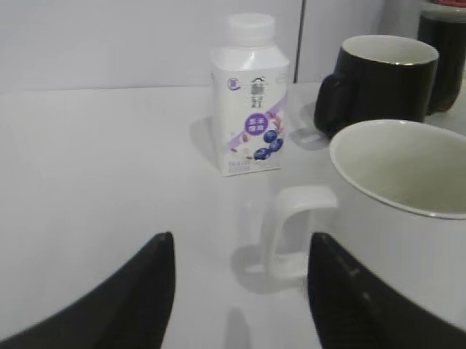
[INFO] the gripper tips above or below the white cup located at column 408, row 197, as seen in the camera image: below
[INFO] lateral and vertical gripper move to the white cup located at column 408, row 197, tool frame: right: 10.0 centimeters, down: 2.3 centimeters
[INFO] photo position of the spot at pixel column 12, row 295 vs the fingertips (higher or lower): lower
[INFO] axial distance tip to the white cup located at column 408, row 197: 9.1 centimeters
